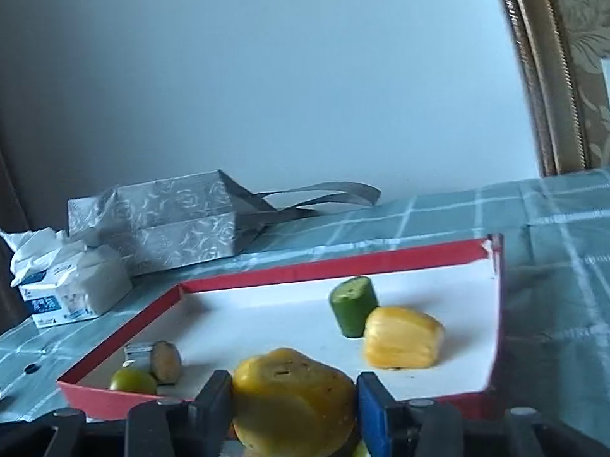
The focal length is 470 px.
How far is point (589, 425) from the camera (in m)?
0.184
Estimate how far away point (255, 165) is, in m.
0.880
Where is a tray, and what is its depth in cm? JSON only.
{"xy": [223, 319], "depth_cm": 43.4}
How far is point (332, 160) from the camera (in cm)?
82.0
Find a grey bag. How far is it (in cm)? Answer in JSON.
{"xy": [185, 219], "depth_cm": 62.2}
